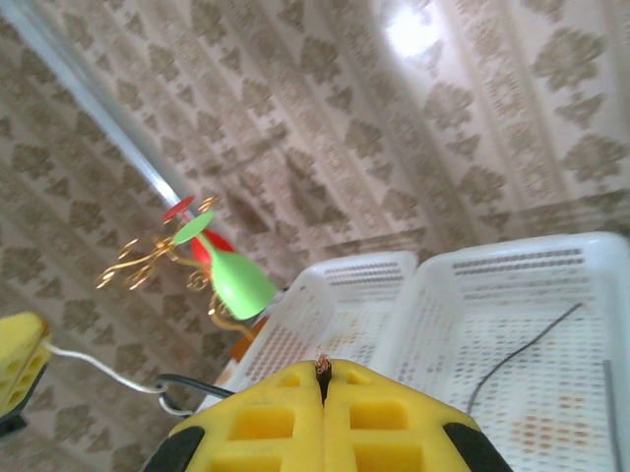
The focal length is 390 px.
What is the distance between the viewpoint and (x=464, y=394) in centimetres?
49.9

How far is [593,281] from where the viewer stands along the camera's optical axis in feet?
1.556

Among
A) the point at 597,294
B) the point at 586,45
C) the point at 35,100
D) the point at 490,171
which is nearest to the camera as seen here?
the point at 586,45

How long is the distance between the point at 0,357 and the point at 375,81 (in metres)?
0.508

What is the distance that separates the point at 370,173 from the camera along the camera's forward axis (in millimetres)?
651

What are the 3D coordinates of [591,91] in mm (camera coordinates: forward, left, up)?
(440, -317, 167)

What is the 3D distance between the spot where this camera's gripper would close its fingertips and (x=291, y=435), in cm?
2.6

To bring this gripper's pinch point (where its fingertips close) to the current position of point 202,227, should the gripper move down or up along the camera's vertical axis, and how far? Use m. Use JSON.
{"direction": "up", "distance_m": 0.047}

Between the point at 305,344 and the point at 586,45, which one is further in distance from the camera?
the point at 305,344

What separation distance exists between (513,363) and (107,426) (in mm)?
731

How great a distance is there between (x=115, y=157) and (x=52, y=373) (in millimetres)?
443

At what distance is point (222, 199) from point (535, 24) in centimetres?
66.1

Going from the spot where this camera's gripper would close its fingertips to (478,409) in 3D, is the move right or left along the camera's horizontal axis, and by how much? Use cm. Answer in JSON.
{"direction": "right", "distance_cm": 19.9}

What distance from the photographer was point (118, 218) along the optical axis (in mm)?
815

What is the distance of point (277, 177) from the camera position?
0.754m

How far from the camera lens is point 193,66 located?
0.663 metres

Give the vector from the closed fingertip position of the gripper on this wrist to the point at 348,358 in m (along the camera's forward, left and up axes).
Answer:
(0.569, -0.052, -0.176)

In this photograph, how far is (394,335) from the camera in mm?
509

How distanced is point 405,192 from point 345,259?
17.2cm

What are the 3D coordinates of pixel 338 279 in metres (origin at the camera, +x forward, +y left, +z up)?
(0.757, -0.040, -0.086)

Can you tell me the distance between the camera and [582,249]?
0.464 m

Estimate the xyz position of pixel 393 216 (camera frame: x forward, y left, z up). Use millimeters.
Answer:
(691, -135, 34)

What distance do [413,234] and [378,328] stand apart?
181 mm

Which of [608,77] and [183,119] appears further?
[183,119]

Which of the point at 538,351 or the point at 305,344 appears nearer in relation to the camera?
the point at 538,351

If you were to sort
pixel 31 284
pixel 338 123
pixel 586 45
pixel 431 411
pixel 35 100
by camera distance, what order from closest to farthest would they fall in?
1. pixel 431 411
2. pixel 586 45
3. pixel 338 123
4. pixel 31 284
5. pixel 35 100

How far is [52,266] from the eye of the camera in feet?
2.336
